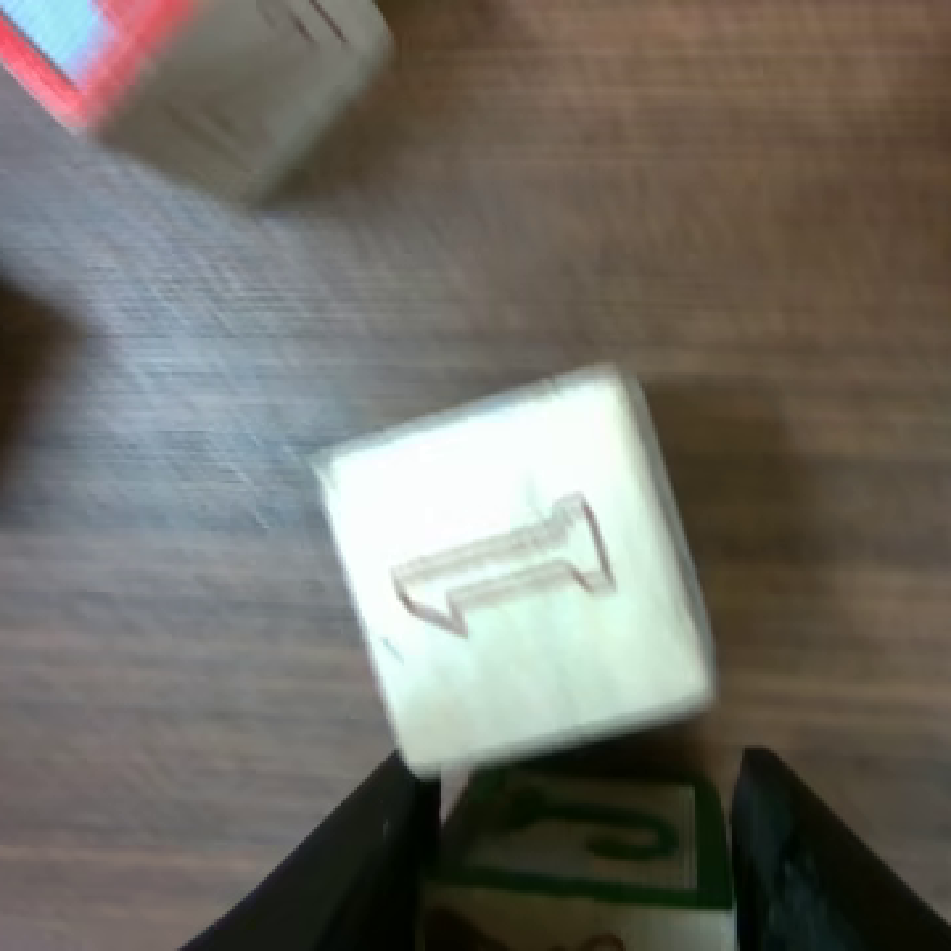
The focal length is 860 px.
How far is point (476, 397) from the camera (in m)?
0.106
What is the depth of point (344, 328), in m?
0.107
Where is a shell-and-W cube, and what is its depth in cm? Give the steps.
Position in the image: (585, 859)
Endpoints: (439, 859), (727, 859)
Span in the image = 727 − 439 = 288 px
Real span ≈ 2.8 cm
Distance from the camera = focal length × real span ÷ span in the image = 860 × 2.8 ÷ 288 = 8.4 cm
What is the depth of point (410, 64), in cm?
10.4
